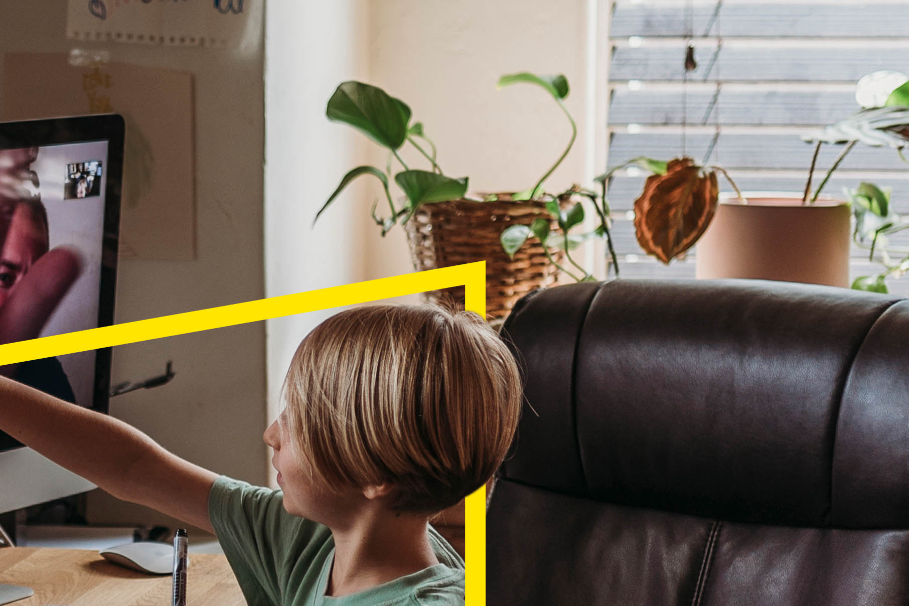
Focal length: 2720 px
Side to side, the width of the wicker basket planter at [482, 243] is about 0.2 meters.
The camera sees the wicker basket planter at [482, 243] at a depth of 3.6 meters.
